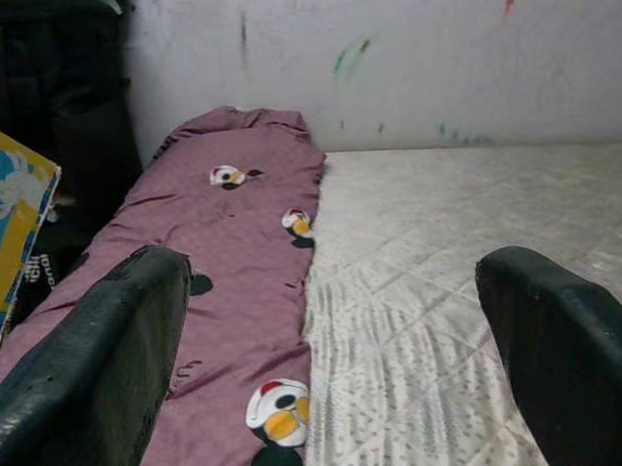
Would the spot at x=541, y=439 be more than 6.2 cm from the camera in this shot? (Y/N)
Y
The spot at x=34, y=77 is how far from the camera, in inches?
36.9 in
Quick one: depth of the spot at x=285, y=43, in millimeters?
1247 mm
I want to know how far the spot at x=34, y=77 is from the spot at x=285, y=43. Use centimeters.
63.9 cm
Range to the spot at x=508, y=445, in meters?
0.500 m
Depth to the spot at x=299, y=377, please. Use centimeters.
58.3 cm
